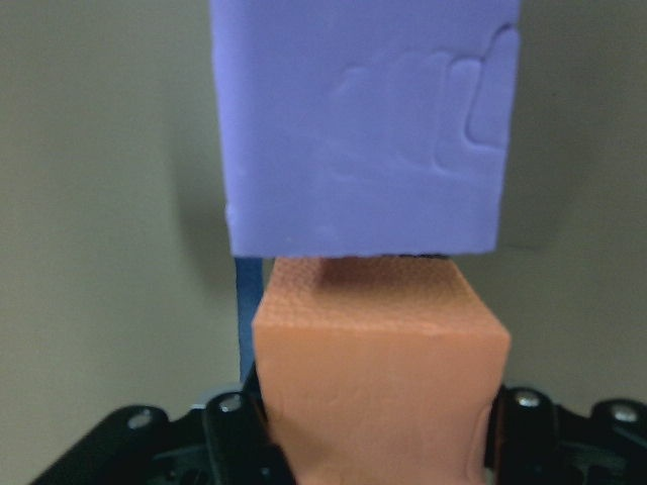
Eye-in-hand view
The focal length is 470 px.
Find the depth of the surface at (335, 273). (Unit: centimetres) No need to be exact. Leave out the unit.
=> 13
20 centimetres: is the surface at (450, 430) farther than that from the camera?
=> no
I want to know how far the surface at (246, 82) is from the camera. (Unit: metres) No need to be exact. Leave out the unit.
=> 0.09
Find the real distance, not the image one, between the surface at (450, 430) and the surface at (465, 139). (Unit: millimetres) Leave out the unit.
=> 66
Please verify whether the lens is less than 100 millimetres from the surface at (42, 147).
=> no
